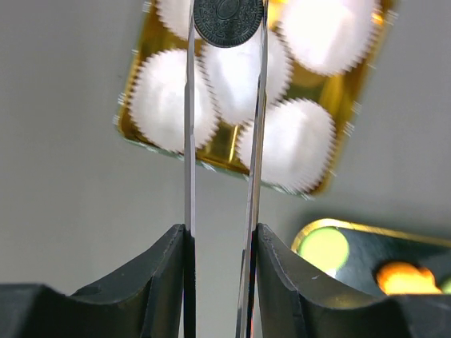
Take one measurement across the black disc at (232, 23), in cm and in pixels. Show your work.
Actual span ≈ 3.4 cm
Opposite edges: (195, 23), (259, 23)
Span in the image = 259 − 195 = 64 px
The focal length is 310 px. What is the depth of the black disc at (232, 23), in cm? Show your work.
Depth = focal length × actual span ÷ span in the image = 310 × 3.4 ÷ 64 = 16.5 cm
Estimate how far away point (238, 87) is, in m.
0.244
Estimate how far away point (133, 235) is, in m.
0.300
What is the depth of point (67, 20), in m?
0.266
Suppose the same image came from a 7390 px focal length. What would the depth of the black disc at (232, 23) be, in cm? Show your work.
Depth = focal length × actual span ÷ span in the image = 7390 × 3.4 ÷ 64 = 392.6 cm
